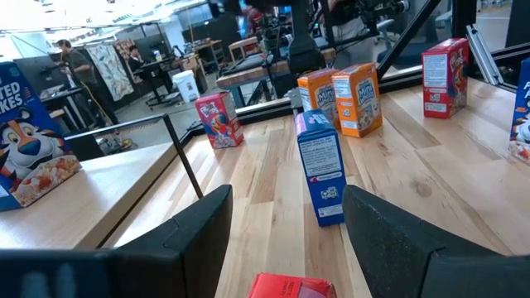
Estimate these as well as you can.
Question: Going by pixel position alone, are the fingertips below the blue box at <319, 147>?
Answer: Yes.

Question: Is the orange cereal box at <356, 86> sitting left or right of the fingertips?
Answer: right

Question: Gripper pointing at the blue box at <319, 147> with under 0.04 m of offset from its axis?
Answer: no

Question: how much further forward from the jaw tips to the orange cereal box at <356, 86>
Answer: Around 0.387 m to go.

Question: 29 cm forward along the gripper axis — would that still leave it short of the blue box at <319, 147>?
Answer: no

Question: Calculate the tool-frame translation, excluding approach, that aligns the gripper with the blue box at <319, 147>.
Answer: The gripper should go 0.044 m right and 0.037 m down.

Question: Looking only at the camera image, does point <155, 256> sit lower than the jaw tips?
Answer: Yes.

